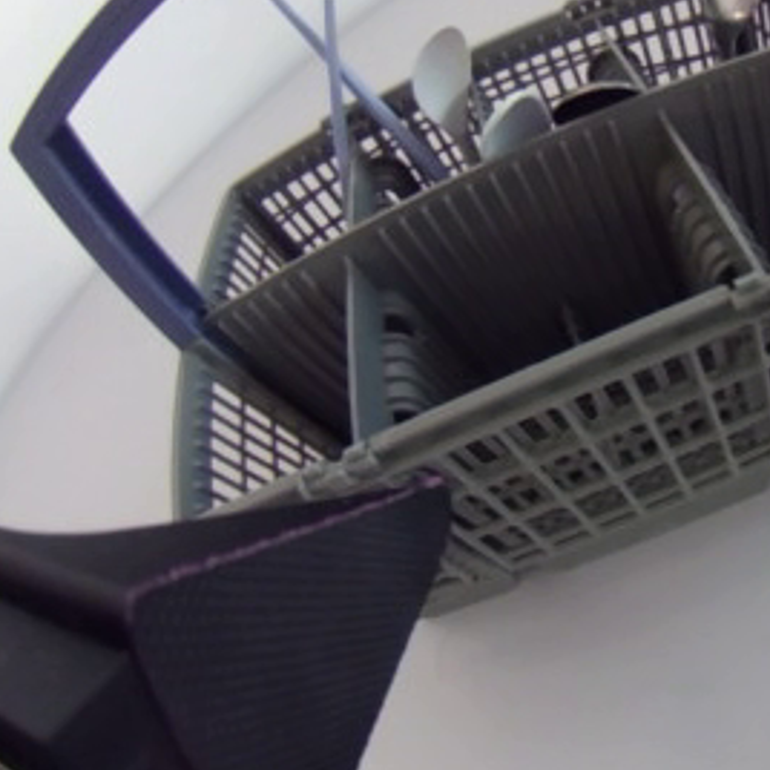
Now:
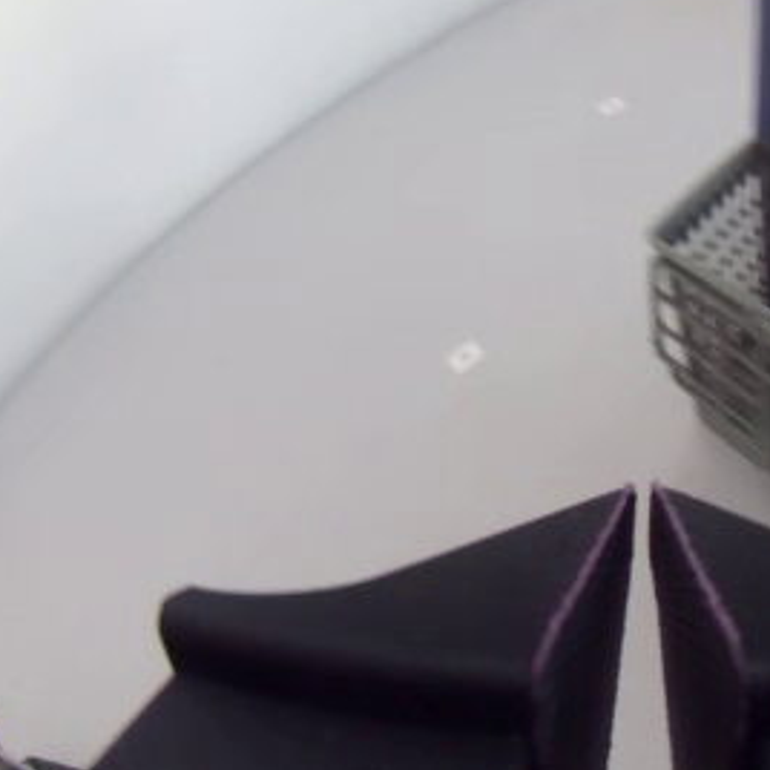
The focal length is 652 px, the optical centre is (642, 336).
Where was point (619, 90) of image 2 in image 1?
hidden
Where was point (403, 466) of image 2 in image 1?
hidden
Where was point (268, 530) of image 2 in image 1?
hidden
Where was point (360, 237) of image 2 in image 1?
hidden
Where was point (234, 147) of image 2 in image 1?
[143, 182]
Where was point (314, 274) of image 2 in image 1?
hidden
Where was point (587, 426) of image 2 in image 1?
hidden
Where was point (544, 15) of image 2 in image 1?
[419, 2]
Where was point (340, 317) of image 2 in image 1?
hidden
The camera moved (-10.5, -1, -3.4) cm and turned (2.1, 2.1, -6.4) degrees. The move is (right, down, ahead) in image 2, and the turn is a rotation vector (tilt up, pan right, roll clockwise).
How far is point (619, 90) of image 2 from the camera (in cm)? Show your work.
Match in image 1: hidden, so can't triangulate
Depth by eye ≈ 48.7 cm
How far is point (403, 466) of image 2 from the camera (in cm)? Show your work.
Match in image 1: hidden, so can't triangulate
Depth by eye ≈ 31.5 cm
